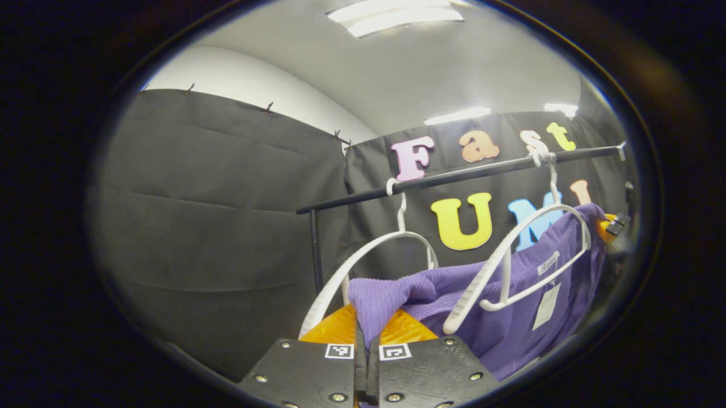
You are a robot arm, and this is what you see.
- true distance pixel (239, 120) to pixel (388, 217): 1.110 m
- camera range to pixel (239, 120): 0.769 m
- pixel (416, 200)-pixel (259, 229) closer to camera: pixel (259, 229)
